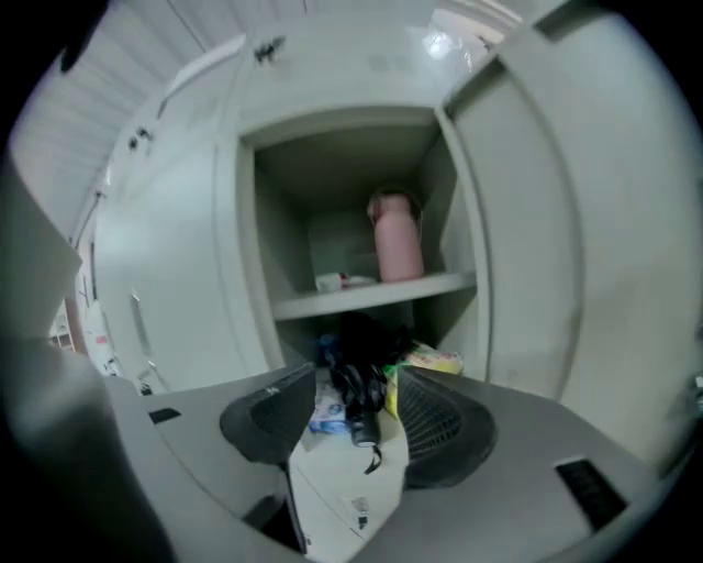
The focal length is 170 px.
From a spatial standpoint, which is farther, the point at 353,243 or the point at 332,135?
the point at 353,243

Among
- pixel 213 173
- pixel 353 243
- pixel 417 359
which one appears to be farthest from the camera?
pixel 353 243

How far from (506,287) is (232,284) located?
0.396 m

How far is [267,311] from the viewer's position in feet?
0.648

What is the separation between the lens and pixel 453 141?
18.1 cm

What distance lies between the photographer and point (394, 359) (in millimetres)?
353

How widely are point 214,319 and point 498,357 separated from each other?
0.465 metres

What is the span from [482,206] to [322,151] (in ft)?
0.878

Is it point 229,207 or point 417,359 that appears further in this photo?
point 417,359

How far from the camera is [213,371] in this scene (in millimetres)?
201

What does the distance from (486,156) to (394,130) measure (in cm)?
14.0

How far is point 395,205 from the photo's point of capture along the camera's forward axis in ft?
0.933

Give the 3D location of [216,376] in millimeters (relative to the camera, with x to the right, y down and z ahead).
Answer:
(-217, 152, 201)

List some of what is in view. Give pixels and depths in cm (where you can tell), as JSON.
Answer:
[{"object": "door", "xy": [516, 219]}, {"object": "pink bottle", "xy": [397, 238], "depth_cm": 28.5}, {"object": "yellow packet", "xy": [434, 360], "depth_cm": 31.7}, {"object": "umbrella", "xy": [355, 374]}, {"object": "open locker", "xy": [254, 254], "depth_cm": 19.1}, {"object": "shelf", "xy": [374, 294], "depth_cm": 22.0}]

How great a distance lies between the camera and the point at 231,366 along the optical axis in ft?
0.653

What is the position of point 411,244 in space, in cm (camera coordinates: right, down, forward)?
(10.9, -6.9, 29.0)

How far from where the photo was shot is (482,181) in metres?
0.187

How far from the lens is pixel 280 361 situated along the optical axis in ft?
0.671
